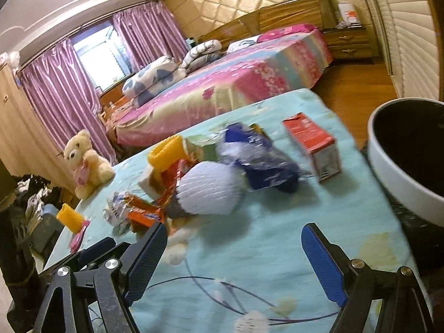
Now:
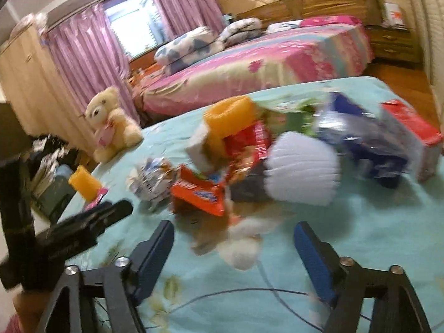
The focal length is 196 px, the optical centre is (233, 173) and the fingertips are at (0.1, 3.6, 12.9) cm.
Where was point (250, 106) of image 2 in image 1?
[180, 143]
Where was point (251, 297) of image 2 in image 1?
[180, 283]
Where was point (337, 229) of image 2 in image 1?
[236, 231]
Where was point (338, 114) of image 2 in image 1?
[231, 144]
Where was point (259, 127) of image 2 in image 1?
[180, 162]
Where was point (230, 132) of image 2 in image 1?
[165, 167]
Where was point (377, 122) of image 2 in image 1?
[263, 143]
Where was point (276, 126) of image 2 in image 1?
[200, 157]
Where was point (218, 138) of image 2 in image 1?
[158, 173]
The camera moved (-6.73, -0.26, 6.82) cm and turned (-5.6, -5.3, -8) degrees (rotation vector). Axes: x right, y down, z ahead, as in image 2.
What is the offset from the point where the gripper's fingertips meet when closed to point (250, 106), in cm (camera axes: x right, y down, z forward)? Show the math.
Same point in image 1: (180, 143)
Lens distortion: too large to triangulate
Depth ≈ 23.2 cm
Right of the camera ≈ 2.1 cm
Down from the camera ≈ -8.4 cm
Offset = (right, down, depth) - fingertips = (2.1, -8.4, 23.2) - (0.1, 3.6, 12.9) = (2.0, -12.0, 10.3) cm
Would the fingertips close on that exact spot? no
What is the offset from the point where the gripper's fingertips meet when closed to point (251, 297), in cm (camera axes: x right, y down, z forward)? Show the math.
Same point in image 1: (180, 283)
Lens distortion: too large to triangulate
Depth ≈ 12.5 cm
Right of the camera ≈ 1.3 cm
Down from the camera ≈ 9.3 cm
Offset = (right, down, depth) - fingertips = (1.3, 9.3, 12.5) - (0.1, 3.6, 12.9) = (1.2, 5.7, -0.4) cm
Would the fingertips close on that exact spot? no
